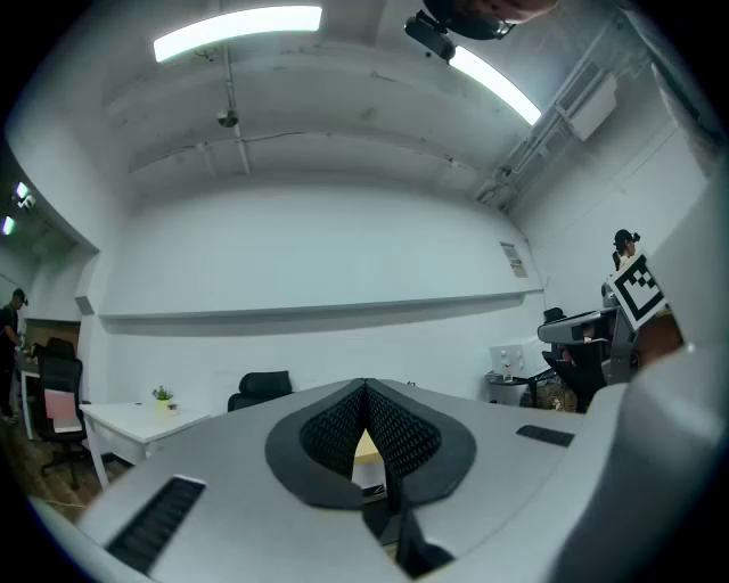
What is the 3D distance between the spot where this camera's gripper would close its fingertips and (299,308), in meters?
1.14

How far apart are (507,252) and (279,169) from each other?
317.7 centimetres

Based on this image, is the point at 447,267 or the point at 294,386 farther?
the point at 447,267

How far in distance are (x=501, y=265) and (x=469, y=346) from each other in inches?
47.10

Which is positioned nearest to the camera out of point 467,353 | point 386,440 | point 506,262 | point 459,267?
point 386,440

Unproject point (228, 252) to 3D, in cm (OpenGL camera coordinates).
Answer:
(-108.5, 32.6, -114.4)

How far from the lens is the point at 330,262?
130.2cm

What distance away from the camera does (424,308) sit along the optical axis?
5.016 ft

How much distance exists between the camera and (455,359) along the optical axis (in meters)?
1.40

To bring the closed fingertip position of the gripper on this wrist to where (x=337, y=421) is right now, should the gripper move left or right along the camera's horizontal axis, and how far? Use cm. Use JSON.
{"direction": "left", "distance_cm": 2.2}

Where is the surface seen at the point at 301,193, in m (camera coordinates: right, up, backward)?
(-0.639, 1.013, -1.539)

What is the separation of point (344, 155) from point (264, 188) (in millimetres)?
940

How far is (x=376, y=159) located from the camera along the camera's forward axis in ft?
5.65

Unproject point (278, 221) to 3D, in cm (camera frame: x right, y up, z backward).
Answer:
(-75.2, 62.7, -134.9)

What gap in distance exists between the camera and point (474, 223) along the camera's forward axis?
6.732ft

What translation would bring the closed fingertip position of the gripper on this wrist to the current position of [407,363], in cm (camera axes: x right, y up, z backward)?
(33.2, -51.4, -118.7)

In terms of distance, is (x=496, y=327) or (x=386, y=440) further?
(x=496, y=327)

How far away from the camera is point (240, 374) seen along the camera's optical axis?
1.00m

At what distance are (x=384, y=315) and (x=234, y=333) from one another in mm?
1195

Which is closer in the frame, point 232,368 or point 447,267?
point 232,368

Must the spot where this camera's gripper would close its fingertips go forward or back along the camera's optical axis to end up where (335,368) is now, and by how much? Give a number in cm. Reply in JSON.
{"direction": "forward", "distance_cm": 106.5}

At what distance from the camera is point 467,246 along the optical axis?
1.79m

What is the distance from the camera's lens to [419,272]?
145.9 centimetres

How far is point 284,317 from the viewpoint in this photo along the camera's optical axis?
1.23 meters

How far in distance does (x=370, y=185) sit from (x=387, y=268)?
1.15 metres

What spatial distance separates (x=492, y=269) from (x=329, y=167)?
2.26m

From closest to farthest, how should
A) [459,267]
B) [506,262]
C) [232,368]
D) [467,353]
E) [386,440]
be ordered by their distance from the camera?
[386,440], [232,368], [467,353], [459,267], [506,262]
